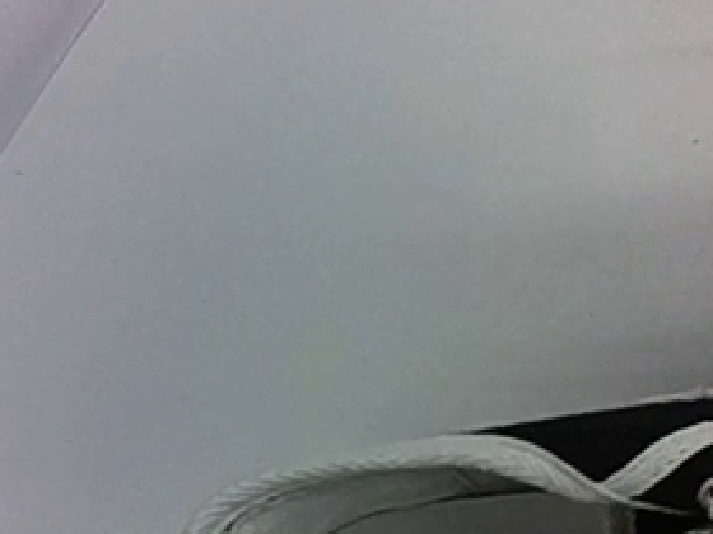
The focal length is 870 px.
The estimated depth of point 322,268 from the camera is 319 mm.
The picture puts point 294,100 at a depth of 400 mm.
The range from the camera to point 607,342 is 250 mm.
